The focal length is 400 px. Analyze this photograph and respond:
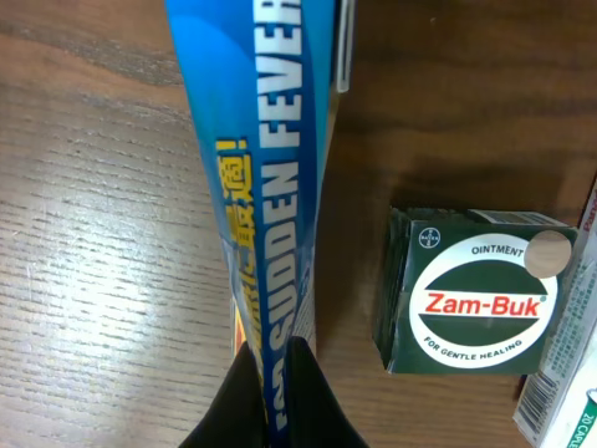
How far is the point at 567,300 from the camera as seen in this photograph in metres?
0.174

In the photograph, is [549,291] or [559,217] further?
[559,217]

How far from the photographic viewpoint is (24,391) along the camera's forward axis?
0.593 ft

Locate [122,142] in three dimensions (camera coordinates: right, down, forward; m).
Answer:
(-0.068, -0.031, 0.151)

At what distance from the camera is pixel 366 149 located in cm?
16.0

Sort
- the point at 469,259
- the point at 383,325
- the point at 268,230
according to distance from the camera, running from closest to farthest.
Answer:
the point at 268,230 < the point at 469,259 < the point at 383,325

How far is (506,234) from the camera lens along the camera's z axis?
14.7cm

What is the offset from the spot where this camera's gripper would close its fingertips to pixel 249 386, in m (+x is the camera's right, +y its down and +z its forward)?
(-0.003, -0.007, -0.026)

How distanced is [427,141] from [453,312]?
6.6 cm

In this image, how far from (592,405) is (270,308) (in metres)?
0.165

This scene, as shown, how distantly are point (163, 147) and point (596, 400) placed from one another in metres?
0.197

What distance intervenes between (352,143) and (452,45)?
50 millimetres

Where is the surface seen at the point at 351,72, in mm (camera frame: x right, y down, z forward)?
(19, -56, 151)

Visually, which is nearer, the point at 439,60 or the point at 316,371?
the point at 316,371

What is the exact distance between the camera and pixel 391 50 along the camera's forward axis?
0.150m

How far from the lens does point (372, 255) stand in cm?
17.4

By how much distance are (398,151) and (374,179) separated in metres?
0.014

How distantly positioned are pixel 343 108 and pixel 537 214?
9.1cm

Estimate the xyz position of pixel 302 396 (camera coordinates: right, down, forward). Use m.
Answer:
(0.001, 0.028, 0.066)

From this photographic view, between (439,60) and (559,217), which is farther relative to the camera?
(559,217)

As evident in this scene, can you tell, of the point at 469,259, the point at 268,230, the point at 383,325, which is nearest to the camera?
the point at 268,230

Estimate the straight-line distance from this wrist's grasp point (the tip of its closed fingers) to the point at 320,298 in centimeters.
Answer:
8.4

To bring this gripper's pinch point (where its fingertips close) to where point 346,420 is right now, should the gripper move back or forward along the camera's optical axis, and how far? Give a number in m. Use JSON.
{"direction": "back", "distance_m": 0.034}

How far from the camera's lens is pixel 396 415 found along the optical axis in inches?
7.89

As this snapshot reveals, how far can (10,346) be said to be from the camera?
173 mm

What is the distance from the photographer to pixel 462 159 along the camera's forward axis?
16.4cm

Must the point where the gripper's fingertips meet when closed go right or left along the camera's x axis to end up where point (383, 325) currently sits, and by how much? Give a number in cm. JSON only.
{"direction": "right", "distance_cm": 4.1}
